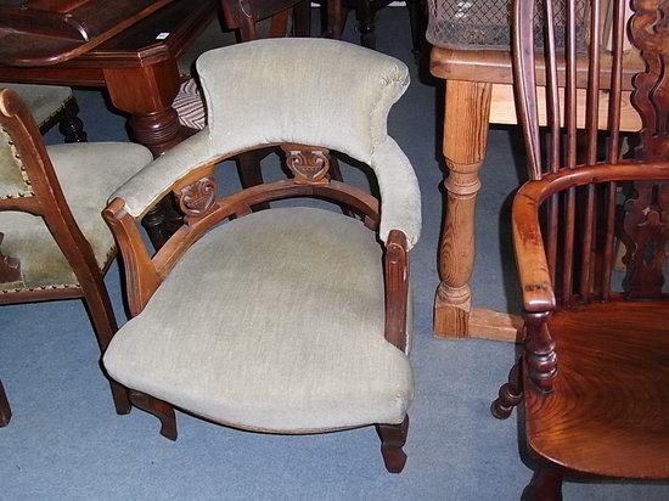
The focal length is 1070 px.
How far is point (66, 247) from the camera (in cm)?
221.1
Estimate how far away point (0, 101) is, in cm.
195.9
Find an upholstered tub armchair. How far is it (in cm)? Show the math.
Pixel: (279, 265)
Edges: (253, 429), (308, 39)
Span in the image = √((308 − 253)² + (429 − 39)²) = 394 px
Actual span ≈ 78.9 cm
Depth = focal length × actual span ÷ span in the image = 1070 × 78.9 ÷ 394 = 214.3 cm
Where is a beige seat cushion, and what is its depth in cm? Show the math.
Pixel: (271, 327)
Edges: (116, 335), (381, 322)
Span in the image = √((381 − 116)² + (335 − 322)²) = 265 px
Actual span ≈ 51.6 cm
Depth = focal length × actual span ÷ span in the image = 1070 × 51.6 ÷ 265 = 208.3 cm
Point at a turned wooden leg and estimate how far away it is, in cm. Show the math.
Pixel: (461, 202)
Edges: (451, 336), (468, 83)
Span in the image = √((468 − 451)² + (336 − 83)²) = 254 px
Actual span ≈ 55.2 cm
Depth = focal length × actual span ÷ span in the image = 1070 × 55.2 ÷ 254 = 232.5 cm
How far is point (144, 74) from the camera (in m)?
2.344
